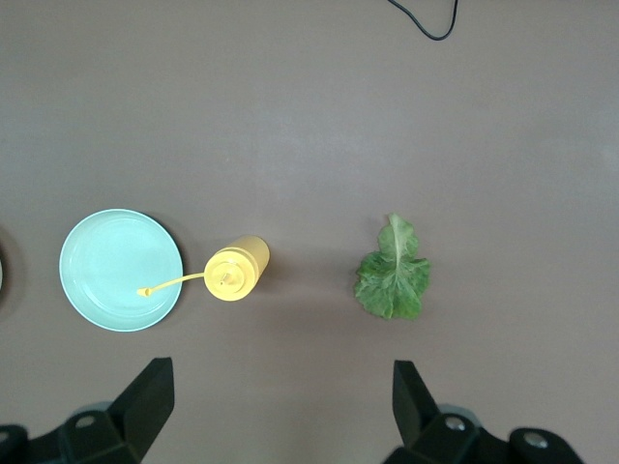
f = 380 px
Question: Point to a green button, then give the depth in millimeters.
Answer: not in frame

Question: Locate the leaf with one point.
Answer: (393,275)

